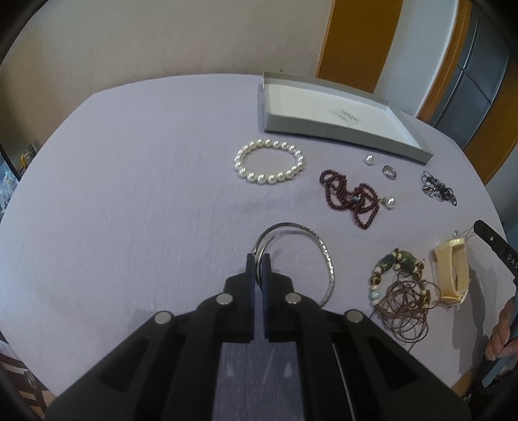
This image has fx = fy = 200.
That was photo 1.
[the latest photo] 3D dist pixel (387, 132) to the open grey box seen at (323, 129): 7.1 in.
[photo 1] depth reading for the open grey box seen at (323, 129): 9.0 in.
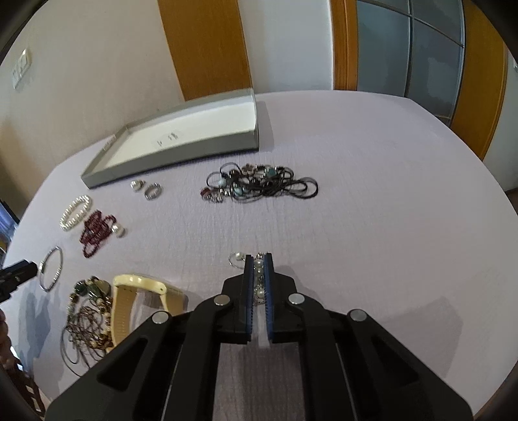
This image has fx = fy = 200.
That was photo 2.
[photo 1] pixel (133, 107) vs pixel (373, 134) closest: Pixel (373, 134).
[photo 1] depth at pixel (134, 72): 13.6 in.
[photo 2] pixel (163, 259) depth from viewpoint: 6.0 in.
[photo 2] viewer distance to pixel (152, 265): 5.9 in.
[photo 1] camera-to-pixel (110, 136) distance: 8.8 in.
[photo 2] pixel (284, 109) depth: 12.2 in.
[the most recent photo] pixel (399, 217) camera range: 5.8 in.
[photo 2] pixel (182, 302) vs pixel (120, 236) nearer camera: Pixel (182, 302).
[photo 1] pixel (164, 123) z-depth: 9.5 in.
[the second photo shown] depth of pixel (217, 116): 12.7 in.
